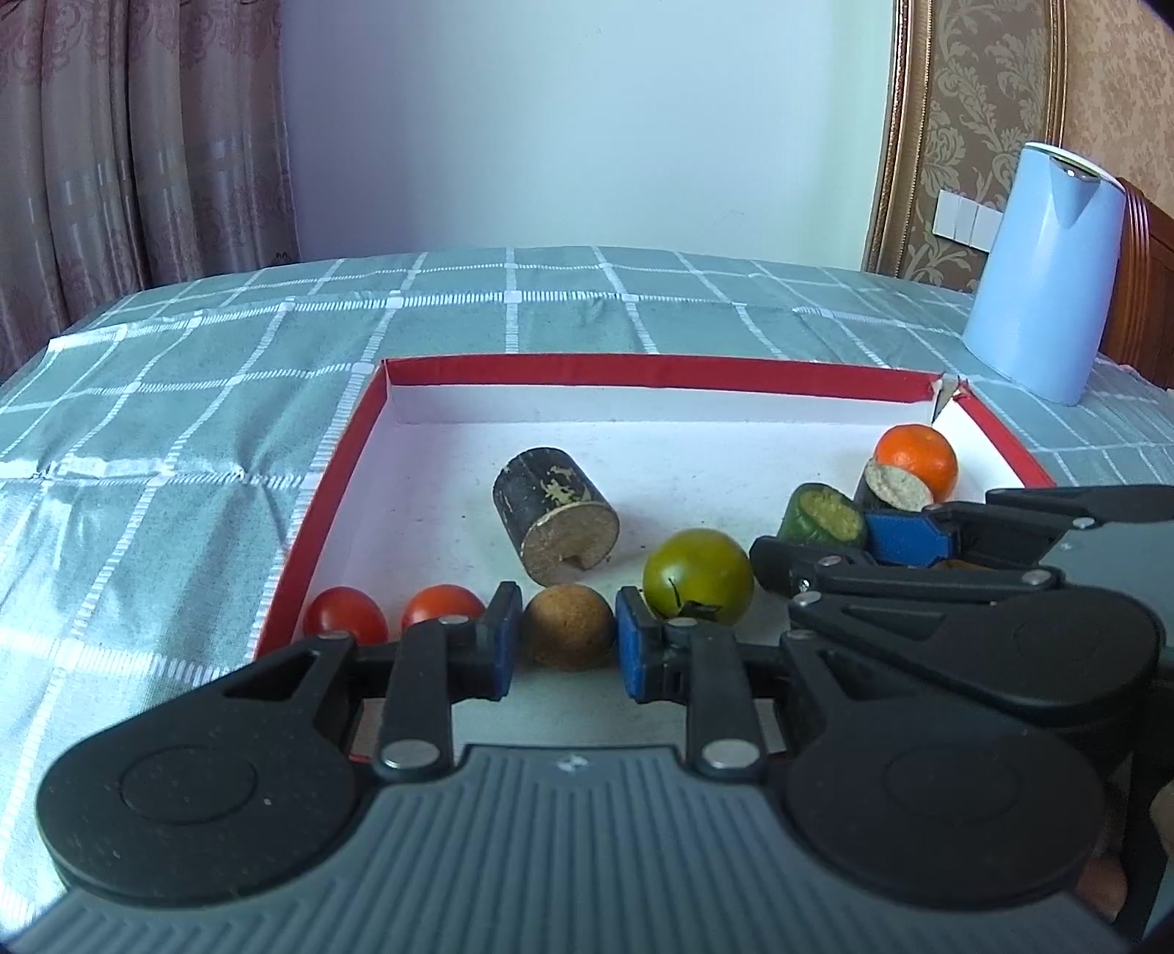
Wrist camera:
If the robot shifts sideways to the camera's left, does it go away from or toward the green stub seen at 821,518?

away from

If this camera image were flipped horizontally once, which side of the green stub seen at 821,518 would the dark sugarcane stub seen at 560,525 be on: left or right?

right

